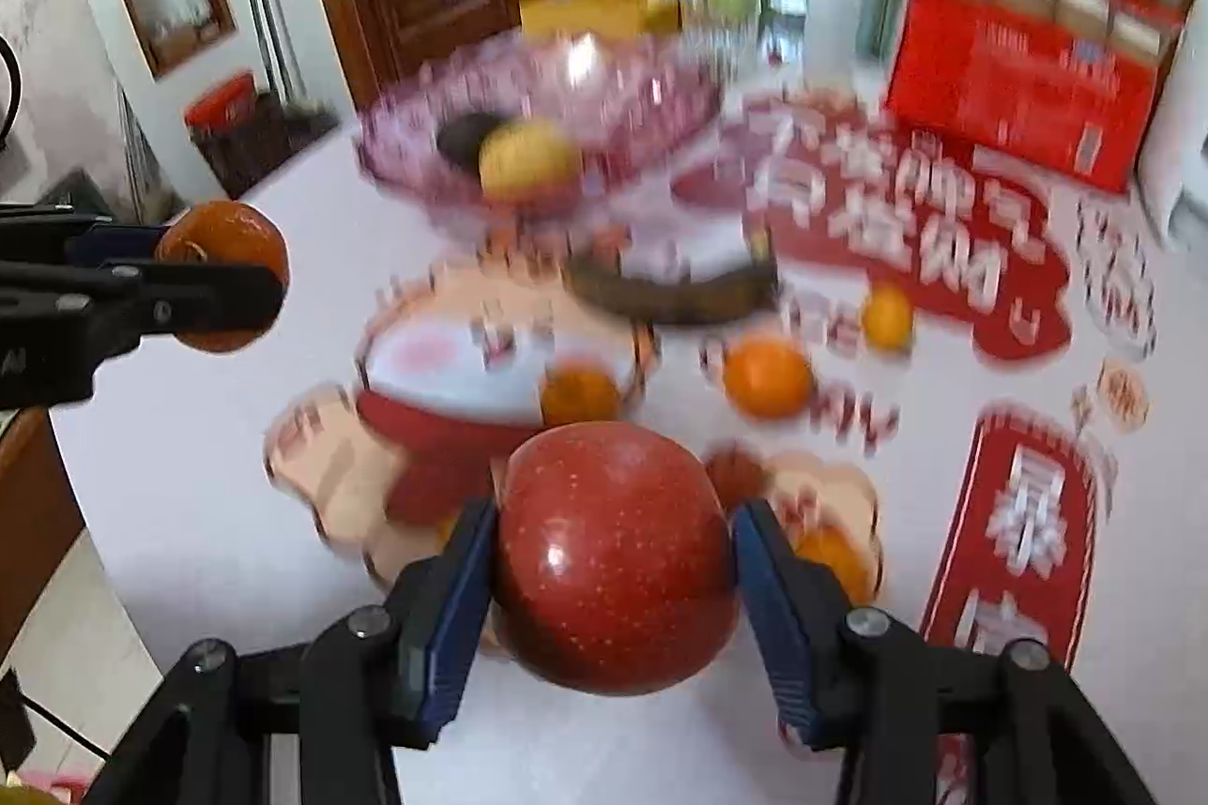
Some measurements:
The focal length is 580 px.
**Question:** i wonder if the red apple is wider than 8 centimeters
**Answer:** Nope.

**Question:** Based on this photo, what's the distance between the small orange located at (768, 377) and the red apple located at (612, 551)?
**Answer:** Around 19.4 centimeters.

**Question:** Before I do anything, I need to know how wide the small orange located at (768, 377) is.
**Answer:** The small orange located at (768, 377): about 4.5 centimeters.

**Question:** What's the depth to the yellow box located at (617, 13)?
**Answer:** About 58.0 centimeters from the camera.

